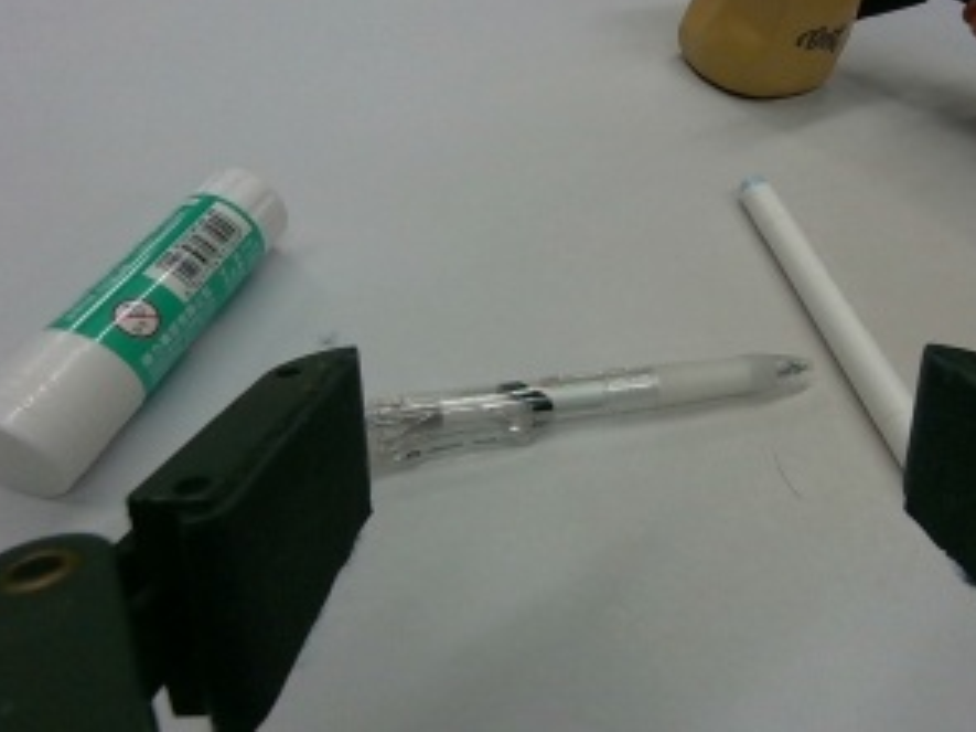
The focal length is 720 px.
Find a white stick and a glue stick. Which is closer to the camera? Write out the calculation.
White stick: pixel (881, 392), depth: about 20.9 cm
Glue stick: pixel (38, 422), depth: about 14.2 cm
Depths: 14.2 < 20.9
Closer: glue stick
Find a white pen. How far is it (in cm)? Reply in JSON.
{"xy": [428, 425], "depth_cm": 17.7}
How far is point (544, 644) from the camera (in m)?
0.150
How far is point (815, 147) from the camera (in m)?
0.334
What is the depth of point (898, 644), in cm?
16.5
